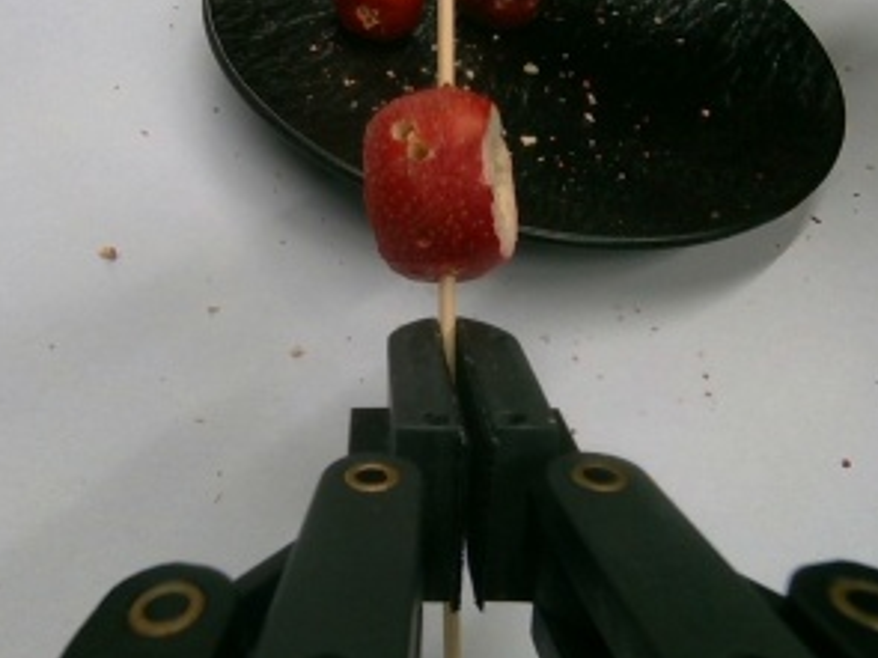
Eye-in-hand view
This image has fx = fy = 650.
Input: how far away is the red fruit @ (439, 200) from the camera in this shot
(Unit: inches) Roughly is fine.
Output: 3in
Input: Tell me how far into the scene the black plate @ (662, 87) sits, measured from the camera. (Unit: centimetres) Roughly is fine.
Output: 22cm
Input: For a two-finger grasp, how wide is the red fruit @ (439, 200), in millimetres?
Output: 19mm
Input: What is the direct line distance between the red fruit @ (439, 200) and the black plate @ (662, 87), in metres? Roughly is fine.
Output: 0.18m
